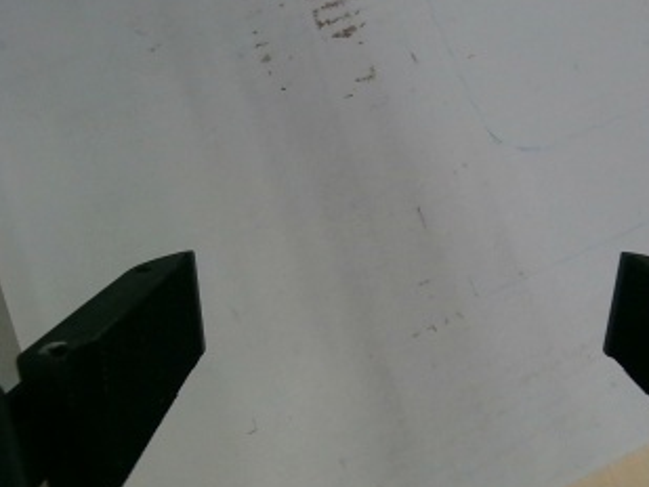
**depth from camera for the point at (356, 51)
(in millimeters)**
294 mm

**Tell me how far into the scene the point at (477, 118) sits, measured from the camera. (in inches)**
11.4 in

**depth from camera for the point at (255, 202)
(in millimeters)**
277 mm

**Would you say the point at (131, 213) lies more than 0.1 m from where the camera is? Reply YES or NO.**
YES

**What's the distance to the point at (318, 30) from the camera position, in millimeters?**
295 mm

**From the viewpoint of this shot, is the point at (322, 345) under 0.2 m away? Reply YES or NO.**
NO

